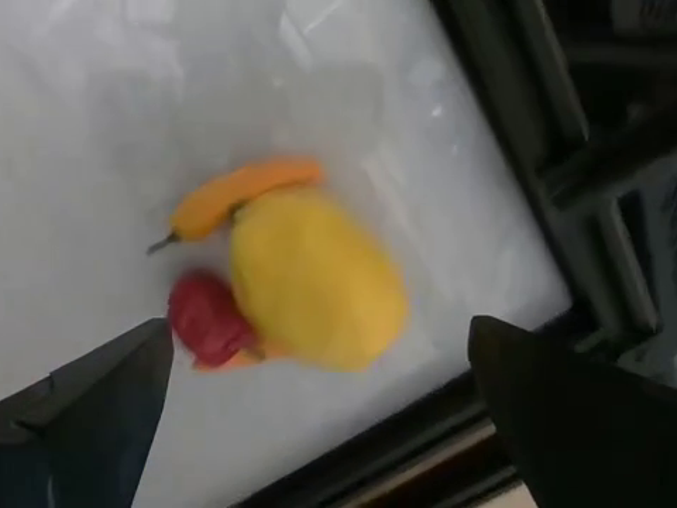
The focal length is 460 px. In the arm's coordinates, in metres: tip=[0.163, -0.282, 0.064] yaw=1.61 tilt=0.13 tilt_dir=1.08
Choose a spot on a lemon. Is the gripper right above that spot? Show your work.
Lemon: pixel (315, 280)
Going straight down, the gripper lands at: (295, 271)
Error right in the picture ≈ 0.006 m
Error up in the picture ≈ -0.002 m
Picture right, in the arm's axes = (cos(yaw), sin(yaw)) = (cos(1.61), sin(1.61)) = (-0.039, 0.999)
Picture up, in the arm's axes = (-sin(yaw), cos(yaw)) = (-0.999, -0.039)
Move = error right × picture right + error up × picture up = 0.006 × (-0.039, 0.999) + (-0.002) × (-0.999, -0.039) = (0.002, 0.006) m
Goal = tip + move = (0.163, -0.282) + (0.002, 0.006) = (0.165, -0.276) m
Length of the move = √(0.002² + 0.006²) = 0.006 m
Lined up (within 0.02 m)? 0.006 < 0.02, so yes
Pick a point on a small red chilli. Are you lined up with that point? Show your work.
Small red chilli: pixel (209, 318)
Going straight down, the gripper lands at: (295, 271)
Error right in the picture ≈ -0.028 m
Error up in the picture ≈ -0.030 m
Picture right, in the arm's axes = (cos(yaw), sin(yaw)) = (cos(1.61), sin(1.61)) = (-0.039, 0.999)
Picture up, in the arm's axes = (-sin(yaw), cos(yaw)) = (-0.999, -0.039)
Move = error right × picture right + error up × picture up = -0.028 × (-0.039, 0.999) + (-0.030) × (-0.999, -0.039) = (0.031, -0.027) m
Goal = tip + move = (0.163, -0.282) + (0.031, -0.027) = (0.194, -0.309) m
Length of the move = √(0.031² + (-0.027)²) = 0.041 m
Lined up (within 0.02 m)? 0.041 ≥ 0.02, so no
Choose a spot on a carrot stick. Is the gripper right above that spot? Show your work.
Carrot stick: pixel (243, 189)
Going straight down, the gripper lands at: (295, 271)
Error right in the picture ≈ -0.014 m
Error up in the picture ≈ 0.019 m
Picture right, in the arm's axes = (cos(yaw), sin(yaw)) = (cos(1.61), sin(1.61)) = (-0.039, 0.999)
Picture up, in the arm's axes = (-sin(yaw), cos(yaw)) = (-0.999, -0.039)
Move = error right × picture right + error up × picture up = -0.014 × (-0.039, 0.999) + 0.019 × (-0.999, -0.039) = (-0.018, -0.015) m
Goal = tip + move = (0.163, -0.282) + (-0.018, -0.015) = (0.145, -0.297) m
Length of the move = √((-0.018)² + (-0.015)²) = 0.023 m
Lined up (within 0.02 m)? 0.023 ≥ 0.02, so no
